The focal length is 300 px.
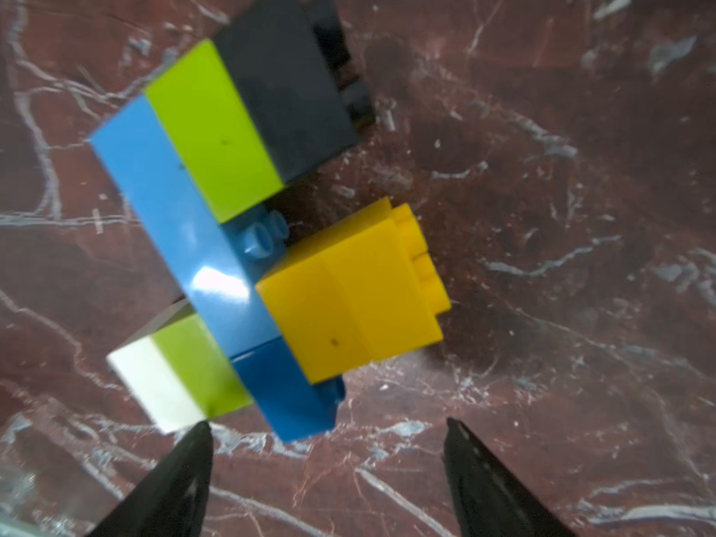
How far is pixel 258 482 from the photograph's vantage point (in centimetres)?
14.8

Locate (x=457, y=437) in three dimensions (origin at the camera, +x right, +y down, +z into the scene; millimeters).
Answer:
(28, 46, 91)

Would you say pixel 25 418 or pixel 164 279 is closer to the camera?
pixel 164 279

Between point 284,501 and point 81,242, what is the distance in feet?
0.48

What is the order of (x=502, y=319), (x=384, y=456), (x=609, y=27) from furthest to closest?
(x=384, y=456), (x=502, y=319), (x=609, y=27)

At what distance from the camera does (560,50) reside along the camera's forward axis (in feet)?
0.27

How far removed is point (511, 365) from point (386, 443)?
0.196 feet

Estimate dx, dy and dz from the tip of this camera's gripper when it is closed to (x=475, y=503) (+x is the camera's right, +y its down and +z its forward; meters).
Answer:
(0.040, 0.009, -0.010)

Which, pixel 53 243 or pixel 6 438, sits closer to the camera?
pixel 53 243

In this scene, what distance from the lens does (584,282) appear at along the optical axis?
0.341 ft

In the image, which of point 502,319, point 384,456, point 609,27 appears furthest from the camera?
point 384,456

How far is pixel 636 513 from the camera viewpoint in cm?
13.5

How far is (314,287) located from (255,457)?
110 mm

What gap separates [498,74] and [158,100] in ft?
0.29

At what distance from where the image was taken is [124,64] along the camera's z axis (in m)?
0.09

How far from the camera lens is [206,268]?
7.8cm

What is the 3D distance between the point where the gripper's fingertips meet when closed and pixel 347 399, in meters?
0.03

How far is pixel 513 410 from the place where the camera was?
0.12 metres

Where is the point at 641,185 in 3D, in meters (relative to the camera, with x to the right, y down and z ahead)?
(0.080, -0.022, 0.093)

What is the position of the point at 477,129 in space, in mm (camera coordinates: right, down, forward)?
(34, -38, 90)

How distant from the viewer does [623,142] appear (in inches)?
3.54

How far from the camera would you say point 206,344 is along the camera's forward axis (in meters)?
0.09

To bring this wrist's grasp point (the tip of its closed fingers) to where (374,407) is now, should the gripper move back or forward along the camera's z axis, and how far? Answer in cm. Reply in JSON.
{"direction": "forward", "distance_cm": 3.1}

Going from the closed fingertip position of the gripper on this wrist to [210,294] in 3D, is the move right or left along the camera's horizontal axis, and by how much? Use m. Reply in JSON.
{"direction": "left", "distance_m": 0.032}

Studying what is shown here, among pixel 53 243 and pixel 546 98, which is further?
pixel 53 243

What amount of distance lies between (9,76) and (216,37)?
9.4cm

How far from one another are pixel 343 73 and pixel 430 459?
0.14m
